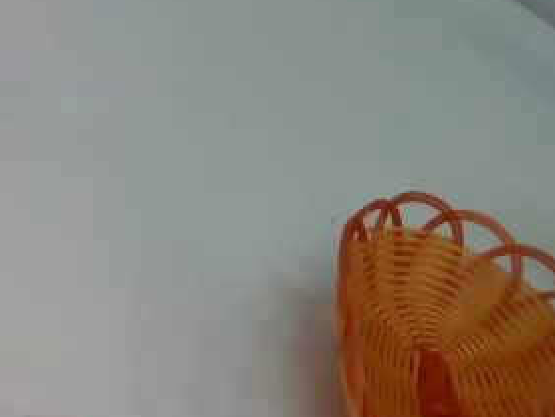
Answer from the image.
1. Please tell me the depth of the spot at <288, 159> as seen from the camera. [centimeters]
56.0
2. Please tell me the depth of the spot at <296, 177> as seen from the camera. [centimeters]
54.9
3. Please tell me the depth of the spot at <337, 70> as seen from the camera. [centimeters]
66.3
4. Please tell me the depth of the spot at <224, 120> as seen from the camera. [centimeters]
56.4
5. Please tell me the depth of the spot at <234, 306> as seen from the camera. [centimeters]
45.6
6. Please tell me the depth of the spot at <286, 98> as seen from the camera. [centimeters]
60.8
